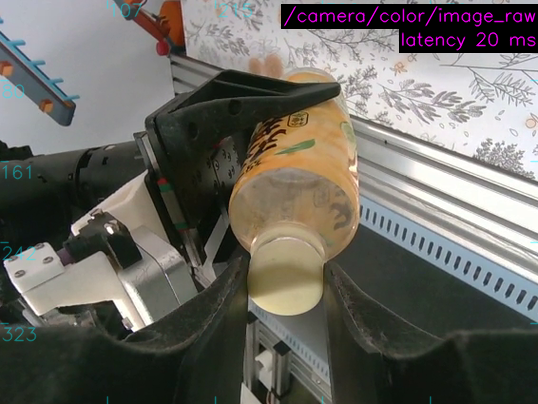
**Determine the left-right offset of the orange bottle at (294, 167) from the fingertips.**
Measured sideways from the fingers, the position of the orange bottle at (294, 167) is 0.003 meters right.

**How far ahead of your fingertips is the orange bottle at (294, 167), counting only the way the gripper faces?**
The along-axis distance from the fingertips to the orange bottle at (294, 167) works out to 0.039 meters.

